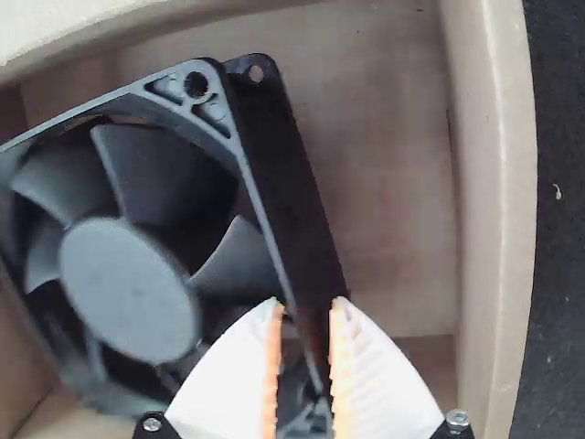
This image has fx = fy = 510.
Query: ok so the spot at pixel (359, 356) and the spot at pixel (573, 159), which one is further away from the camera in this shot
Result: The spot at pixel (573, 159)
